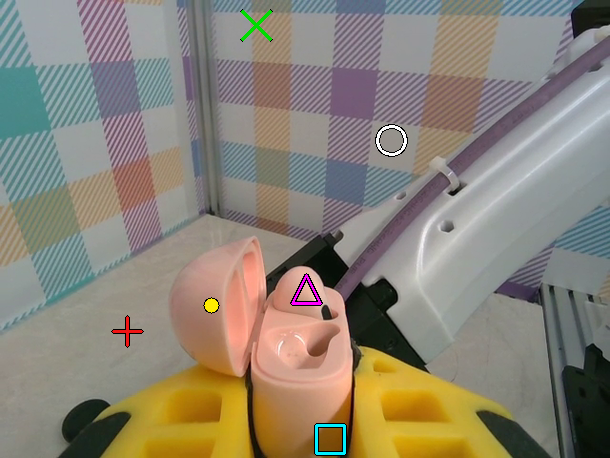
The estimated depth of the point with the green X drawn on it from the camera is 0.74 metres.
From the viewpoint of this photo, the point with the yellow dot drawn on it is 0.07 metres away.
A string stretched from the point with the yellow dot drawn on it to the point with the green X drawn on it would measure 0.79 metres.
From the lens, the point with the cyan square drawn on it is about 0.07 metres away.
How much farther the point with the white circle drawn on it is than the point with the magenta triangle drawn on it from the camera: 0.62 metres.
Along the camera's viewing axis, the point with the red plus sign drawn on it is 0.55 metres out.
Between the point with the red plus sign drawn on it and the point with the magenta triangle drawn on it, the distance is 0.54 metres.
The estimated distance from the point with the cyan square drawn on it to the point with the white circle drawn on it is 0.70 metres.
